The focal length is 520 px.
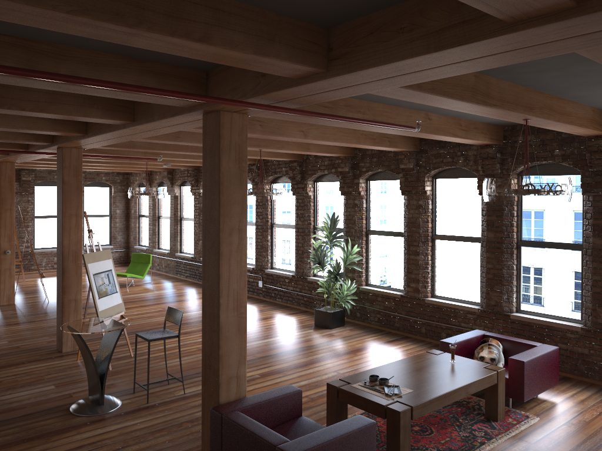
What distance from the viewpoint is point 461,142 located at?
7.24 meters

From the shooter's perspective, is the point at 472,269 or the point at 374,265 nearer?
the point at 472,269

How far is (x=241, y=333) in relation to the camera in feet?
15.0

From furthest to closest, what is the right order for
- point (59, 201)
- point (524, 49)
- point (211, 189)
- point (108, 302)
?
point (59, 201), point (108, 302), point (211, 189), point (524, 49)

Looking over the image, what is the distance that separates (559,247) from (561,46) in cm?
528

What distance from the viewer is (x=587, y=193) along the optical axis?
6.68 metres

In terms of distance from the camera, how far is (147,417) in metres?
5.53

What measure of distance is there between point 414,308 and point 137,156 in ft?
19.3

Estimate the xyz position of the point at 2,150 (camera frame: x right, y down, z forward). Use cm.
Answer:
(-457, -79, 797)

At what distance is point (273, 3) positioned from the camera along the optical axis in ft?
9.20

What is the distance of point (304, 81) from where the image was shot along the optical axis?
340 centimetres

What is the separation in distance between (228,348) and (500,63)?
313 cm

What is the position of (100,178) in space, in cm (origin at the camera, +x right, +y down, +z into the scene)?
(-664, -75, 1723)

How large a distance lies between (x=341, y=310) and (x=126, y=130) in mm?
5334

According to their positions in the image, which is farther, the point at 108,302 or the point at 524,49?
the point at 108,302

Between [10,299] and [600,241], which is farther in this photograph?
[10,299]

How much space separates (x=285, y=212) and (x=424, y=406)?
740 cm

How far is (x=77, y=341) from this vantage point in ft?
18.9

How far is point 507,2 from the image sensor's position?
2.07 meters

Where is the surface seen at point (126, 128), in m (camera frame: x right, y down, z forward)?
(-1.89, -0.79, 5.66)

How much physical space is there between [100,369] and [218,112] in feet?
11.0

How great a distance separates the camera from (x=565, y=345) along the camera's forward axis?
22.6 feet

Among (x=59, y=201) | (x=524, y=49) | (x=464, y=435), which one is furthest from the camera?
(x=59, y=201)
